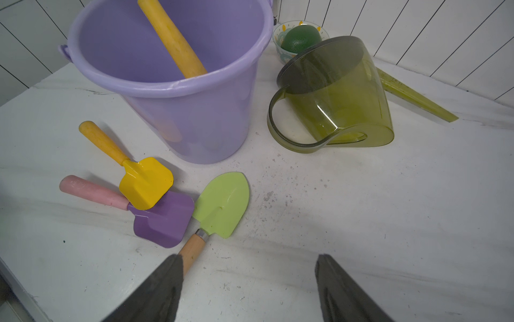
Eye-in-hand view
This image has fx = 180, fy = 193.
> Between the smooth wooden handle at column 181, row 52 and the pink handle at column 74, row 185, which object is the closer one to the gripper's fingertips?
smooth wooden handle
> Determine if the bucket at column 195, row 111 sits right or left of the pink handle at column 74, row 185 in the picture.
right
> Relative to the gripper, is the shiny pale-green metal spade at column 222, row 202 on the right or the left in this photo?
left
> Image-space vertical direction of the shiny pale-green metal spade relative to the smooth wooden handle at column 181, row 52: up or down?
down
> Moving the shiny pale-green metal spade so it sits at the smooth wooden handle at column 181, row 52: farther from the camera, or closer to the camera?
closer
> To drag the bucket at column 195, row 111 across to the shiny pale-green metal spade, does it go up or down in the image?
down
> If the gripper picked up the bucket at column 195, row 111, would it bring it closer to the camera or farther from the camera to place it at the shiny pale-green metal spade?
farther
